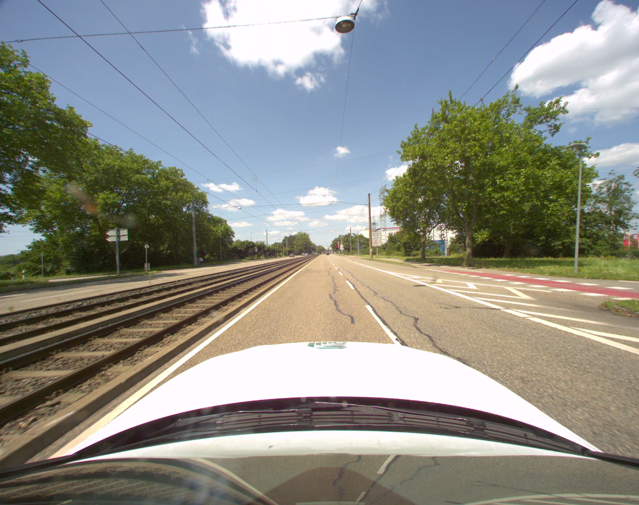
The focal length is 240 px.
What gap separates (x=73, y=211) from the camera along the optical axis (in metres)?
27.8

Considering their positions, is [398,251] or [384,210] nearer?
[384,210]

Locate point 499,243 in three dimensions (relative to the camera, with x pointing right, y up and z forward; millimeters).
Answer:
(27283, 1112, 37204)

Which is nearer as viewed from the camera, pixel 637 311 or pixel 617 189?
pixel 637 311

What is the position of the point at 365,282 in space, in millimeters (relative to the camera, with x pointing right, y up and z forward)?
(2064, -1547, 11808)

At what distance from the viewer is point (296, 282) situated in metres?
12.1

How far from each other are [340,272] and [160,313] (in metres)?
12.5

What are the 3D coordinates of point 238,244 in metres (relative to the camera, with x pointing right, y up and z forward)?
(-24.91, 1.86, 69.25)

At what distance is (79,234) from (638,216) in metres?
68.8

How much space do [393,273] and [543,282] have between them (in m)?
7.43

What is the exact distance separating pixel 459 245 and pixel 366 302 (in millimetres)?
37130

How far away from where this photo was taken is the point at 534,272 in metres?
13.7

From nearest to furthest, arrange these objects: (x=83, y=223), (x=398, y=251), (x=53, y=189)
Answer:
(x=53, y=189), (x=83, y=223), (x=398, y=251)

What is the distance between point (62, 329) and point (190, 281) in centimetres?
1008

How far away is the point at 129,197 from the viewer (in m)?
36.0

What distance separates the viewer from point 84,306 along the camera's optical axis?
8.33 meters

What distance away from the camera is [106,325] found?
5917 mm

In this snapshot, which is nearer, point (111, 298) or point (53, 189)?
point (111, 298)

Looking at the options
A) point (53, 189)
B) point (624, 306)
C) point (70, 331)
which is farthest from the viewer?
point (53, 189)

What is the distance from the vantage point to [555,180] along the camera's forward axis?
15409 millimetres

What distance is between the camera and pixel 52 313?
7.43 metres

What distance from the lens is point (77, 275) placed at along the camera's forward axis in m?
29.8

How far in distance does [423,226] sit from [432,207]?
2374 mm
